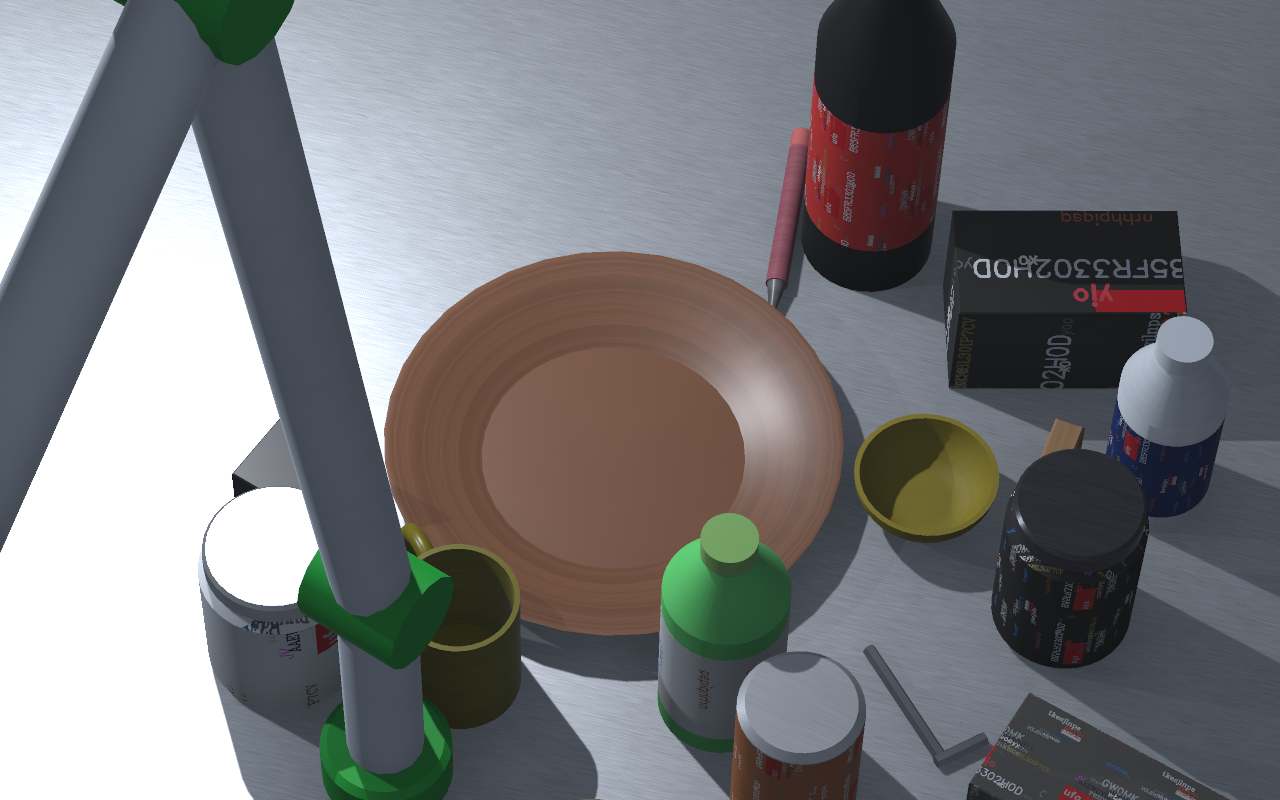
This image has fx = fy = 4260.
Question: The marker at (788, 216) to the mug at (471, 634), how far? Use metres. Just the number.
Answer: 0.33

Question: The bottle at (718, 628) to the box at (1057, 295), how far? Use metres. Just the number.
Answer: 0.31

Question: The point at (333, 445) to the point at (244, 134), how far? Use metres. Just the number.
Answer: 0.28

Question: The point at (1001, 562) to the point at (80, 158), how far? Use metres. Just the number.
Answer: 0.82

